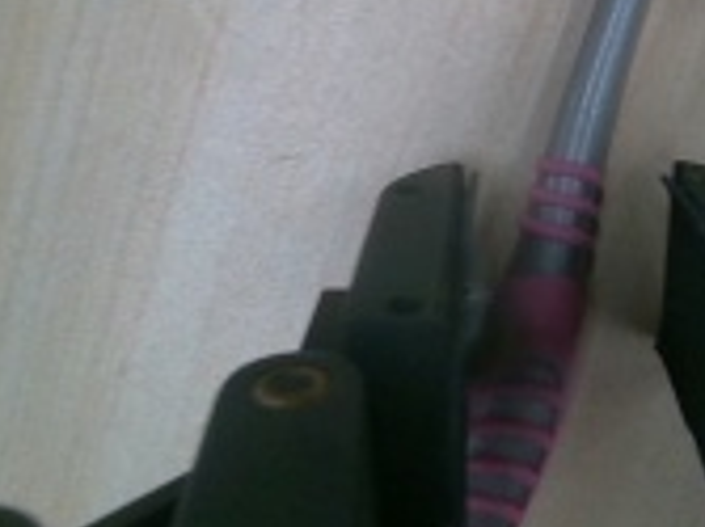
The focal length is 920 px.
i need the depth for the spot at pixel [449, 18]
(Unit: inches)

4.3

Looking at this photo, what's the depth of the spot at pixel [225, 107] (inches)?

4.5

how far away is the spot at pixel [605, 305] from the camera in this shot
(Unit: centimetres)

11.2

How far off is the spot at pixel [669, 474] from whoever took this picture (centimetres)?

11.4

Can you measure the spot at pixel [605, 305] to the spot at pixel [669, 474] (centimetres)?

2.3

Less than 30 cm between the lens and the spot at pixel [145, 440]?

yes

